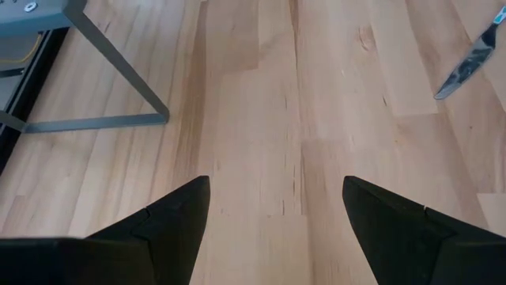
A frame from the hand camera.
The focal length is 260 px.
<question>What's the forward offset of the slim knife at pixel (484, 47) from the fingertips along the tool axis? No need to be exact. Answer in a sentence.</question>
<answer>Along where the gripper points, the separation between its tips and the slim knife at pixel (484, 47) is 19 cm.</answer>
<question>Gripper-frame vertical error to the slim knife at pixel (484, 47)? No need to be exact. Answer in a sentence.</question>
<answer>The up/down offset of the slim knife at pixel (484, 47) from the tool axis, in the end effector's frame, is 6 cm up.</answer>
<question>What side-to-side motion aligns the claw with the slim knife at pixel (484, 47)? No need to be exact. Answer in a sentence.</question>
<answer>Lining my fingers up with the slim knife at pixel (484, 47) takes a sideways move of 23 cm right.</answer>
